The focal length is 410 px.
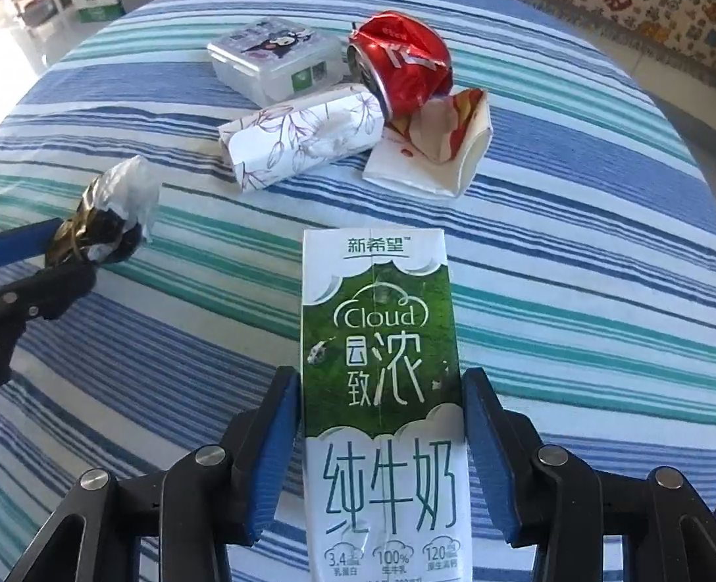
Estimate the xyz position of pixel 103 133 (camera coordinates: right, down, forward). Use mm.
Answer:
(-186, -111, 235)

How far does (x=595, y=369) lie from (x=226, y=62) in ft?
0.88

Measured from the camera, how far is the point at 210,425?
16.4 cm

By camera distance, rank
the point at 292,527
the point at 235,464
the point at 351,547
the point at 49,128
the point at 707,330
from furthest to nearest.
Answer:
the point at 49,128
the point at 707,330
the point at 292,527
the point at 351,547
the point at 235,464

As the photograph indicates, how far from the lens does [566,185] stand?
0.684 feet

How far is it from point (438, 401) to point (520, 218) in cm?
12.9

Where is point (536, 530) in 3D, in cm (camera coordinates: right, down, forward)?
(3.3, 4.6, 6.1)

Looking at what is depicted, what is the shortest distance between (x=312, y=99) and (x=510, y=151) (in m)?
0.12

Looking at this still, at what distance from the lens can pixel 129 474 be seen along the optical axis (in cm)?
15.3

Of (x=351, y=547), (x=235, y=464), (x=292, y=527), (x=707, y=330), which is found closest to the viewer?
(x=235, y=464)

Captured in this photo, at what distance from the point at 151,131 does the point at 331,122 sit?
149mm

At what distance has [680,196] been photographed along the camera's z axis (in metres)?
0.21

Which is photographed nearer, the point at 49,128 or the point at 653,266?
the point at 653,266

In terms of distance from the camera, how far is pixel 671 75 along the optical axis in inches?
26.88

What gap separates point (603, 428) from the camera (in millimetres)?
157

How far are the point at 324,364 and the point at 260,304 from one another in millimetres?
80

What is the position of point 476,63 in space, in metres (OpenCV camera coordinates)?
(0.085, -0.166, 0.253)

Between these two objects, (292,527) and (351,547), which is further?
(292,527)

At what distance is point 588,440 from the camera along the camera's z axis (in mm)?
155

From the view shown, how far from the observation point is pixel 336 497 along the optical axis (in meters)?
0.10

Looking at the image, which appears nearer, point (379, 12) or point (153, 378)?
point (153, 378)

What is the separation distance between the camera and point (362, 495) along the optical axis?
104mm

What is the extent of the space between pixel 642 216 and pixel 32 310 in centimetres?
32.3
